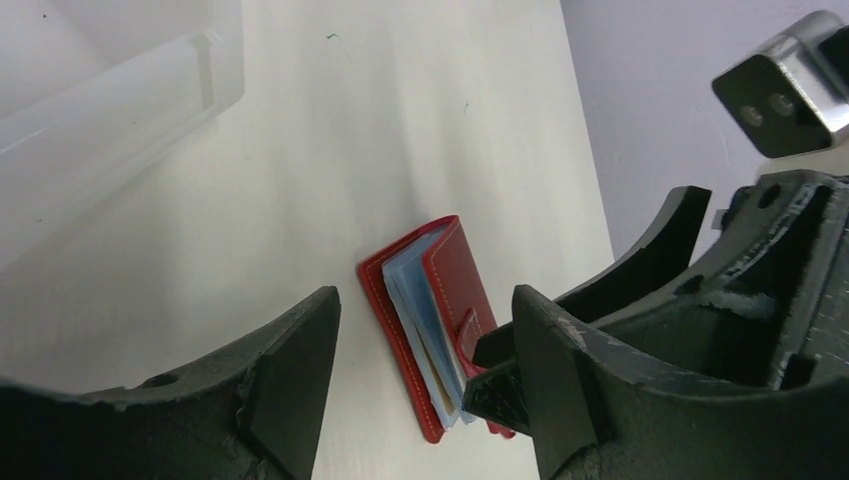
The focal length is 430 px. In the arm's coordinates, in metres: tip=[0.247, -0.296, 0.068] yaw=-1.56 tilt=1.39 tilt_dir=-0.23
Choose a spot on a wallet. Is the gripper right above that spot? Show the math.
Wallet: at (419, 279)
Where the gripper would land: (310, 318)
Gap right in the picture ≈ 0.044 m
Gap up in the picture ≈ 0.025 m
Picture right, in the arm's axes = (cos(yaw), sin(yaw)) = (cos(-1.56), sin(-1.56)) = (0.011, -1.000)
Picture up, in the arm's axes = (-sin(yaw), cos(yaw)) = (1.000, 0.011)
Move = gap right × picture right + gap up × picture up = 0.044 × (0.011, -1.000) + 0.025 × (1.000, 0.011) = (0.025, -0.044) m
New position = tip + move = (0.247, -0.296) + (0.025, -0.044) = (0.272, -0.340) m
Length of the move = √(0.025² + (-0.044)²) = 0.051 m
Lined up (within 0.02 m)? 0.051 ≥ 0.02, so no
